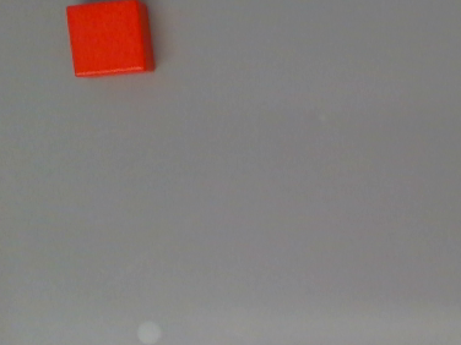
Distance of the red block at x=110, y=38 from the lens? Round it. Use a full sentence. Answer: Measured from the camera, the red block at x=110, y=38 is 47 centimeters away.
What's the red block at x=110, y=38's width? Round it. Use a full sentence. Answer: The red block at x=110, y=38 has a width of 5 centimeters.
